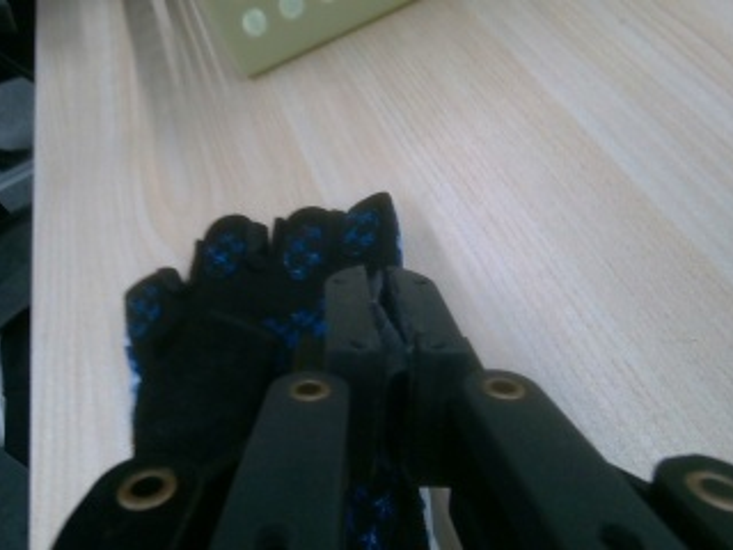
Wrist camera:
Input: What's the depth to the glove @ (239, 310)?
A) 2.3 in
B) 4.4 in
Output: B)
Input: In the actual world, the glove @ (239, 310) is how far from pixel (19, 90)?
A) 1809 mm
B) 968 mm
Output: A)
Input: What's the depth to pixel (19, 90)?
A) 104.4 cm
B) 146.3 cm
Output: B)
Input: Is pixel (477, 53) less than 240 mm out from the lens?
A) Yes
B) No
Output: A)
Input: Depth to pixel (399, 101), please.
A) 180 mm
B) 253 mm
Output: A)
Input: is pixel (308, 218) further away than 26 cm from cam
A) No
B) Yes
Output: A)
